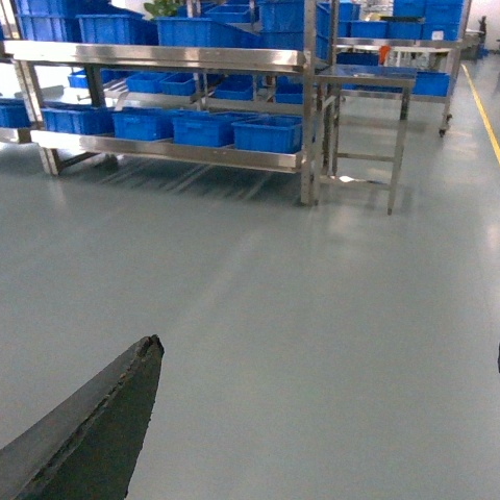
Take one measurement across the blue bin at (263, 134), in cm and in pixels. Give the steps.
Actual size ≈ 39.3 cm
Opposite edges: (234, 134), (301, 134)
Size in the image = 301 − 234 = 67 px
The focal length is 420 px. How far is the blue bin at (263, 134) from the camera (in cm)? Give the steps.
Depth = focal length × actual size ÷ size in the image = 420 × 39.3 ÷ 67 = 246.4 cm
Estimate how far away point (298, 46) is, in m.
2.50
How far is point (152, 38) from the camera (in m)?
2.43
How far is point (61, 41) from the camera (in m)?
2.41
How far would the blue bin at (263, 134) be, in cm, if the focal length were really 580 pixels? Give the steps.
Depth = focal length × actual size ÷ size in the image = 580 × 39.3 ÷ 67 = 340.2 cm
